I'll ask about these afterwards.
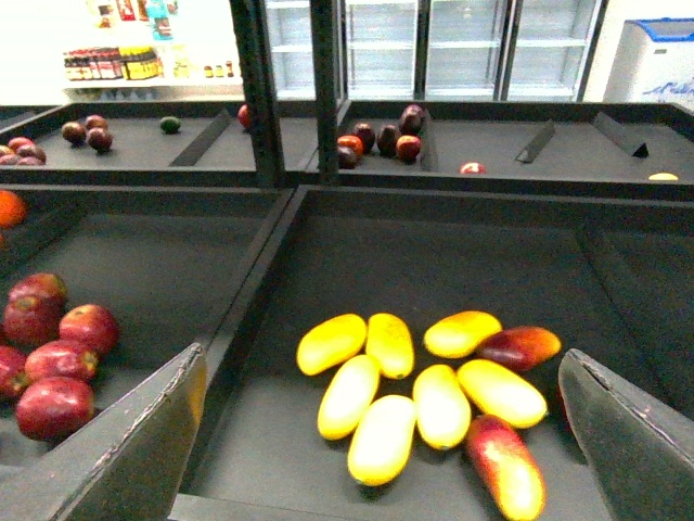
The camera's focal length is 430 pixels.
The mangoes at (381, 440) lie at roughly 48.4 centimetres from the camera.
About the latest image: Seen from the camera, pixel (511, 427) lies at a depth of 51.3 centimetres.
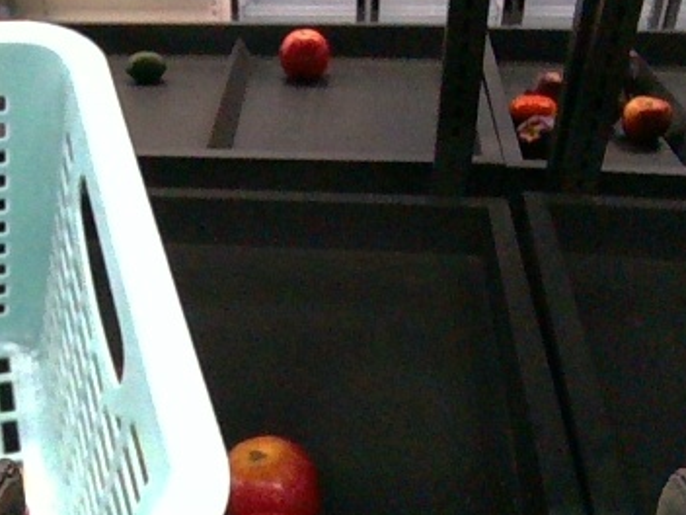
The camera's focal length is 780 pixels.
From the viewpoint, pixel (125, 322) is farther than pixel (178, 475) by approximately 5.1 centimetres.
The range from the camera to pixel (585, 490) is 57.5 centimetres.
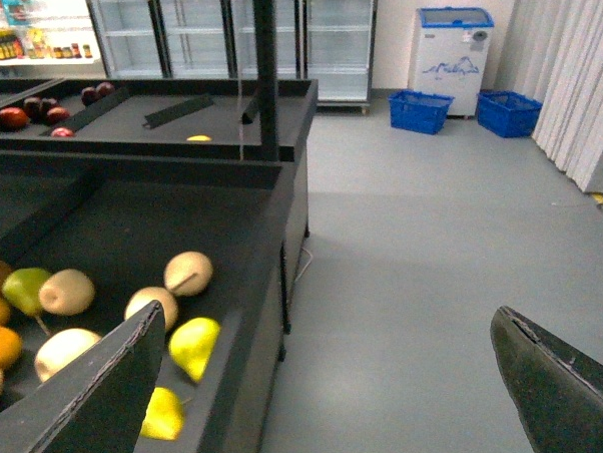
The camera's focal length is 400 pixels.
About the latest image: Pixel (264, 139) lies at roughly 92.0 centimetres from the camera.
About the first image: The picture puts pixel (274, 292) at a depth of 79.1 centimetres.
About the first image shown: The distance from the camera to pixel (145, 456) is 7.5 centimetres.
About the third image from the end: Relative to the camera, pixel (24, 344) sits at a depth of 68.0 centimetres.
